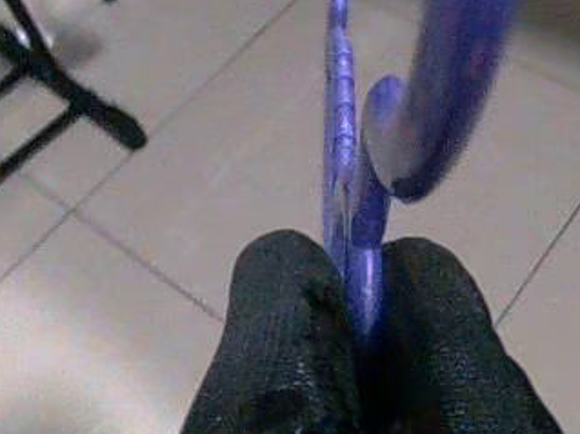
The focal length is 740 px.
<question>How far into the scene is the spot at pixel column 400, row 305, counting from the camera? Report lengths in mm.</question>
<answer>approximately 77 mm</answer>
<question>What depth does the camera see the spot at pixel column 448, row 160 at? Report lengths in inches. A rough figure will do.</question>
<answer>approximately 2 in</answer>
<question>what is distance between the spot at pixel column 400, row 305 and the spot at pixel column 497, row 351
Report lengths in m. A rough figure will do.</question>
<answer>approximately 0.01 m</answer>
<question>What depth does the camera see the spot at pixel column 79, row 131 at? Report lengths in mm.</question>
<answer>approximately 1029 mm</answer>
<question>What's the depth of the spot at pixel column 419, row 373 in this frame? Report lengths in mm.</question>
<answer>approximately 67 mm</answer>
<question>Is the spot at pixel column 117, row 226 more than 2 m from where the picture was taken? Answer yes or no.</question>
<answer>no</answer>
